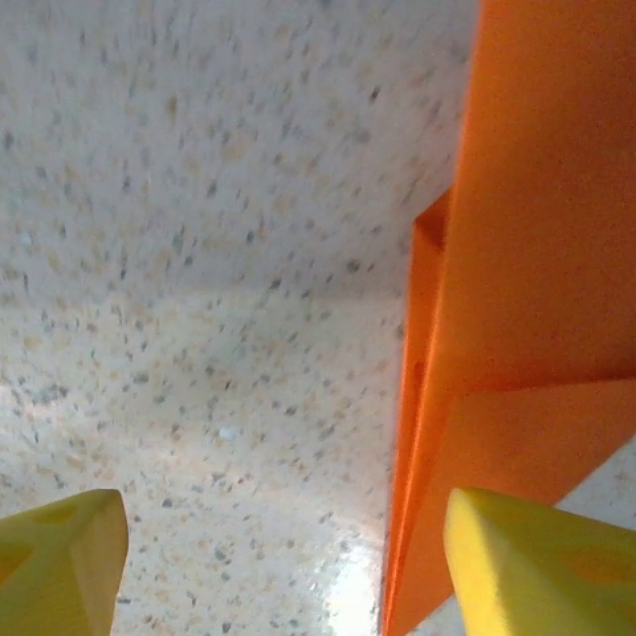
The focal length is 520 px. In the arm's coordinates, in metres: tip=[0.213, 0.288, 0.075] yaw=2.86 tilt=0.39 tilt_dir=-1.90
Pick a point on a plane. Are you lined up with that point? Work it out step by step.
Plane: pixel (554, 265)
Going straight down, the gripper lands at: (280, 423)
Error right in the picture ≈ 0.073 m
Error up in the picture ≈ 0.045 m
Picture right, in the arm's axes = (cos(yaw), sin(yaw)) = (cos(2.86), sin(2.86)) = (-0.961, 0.278)
Picture up, in the arm's axes = (-sin(yaw), cos(yaw)) = (-0.278, -0.961)
Move = error right × picture right + error up × picture up = 0.073 × (-0.961, 0.278) + 0.045 × (-0.278, -0.961) = (-0.083, -0.023) m
Target = tip + move = (0.213, 0.288) + (-0.083, -0.023) = (0.130, 0.265) m
Length of the move = √((-0.083)² + (-0.023)²) = 0.086 m
Lined up (within 0.02 m)? 0.086 ≥ 0.02, so no
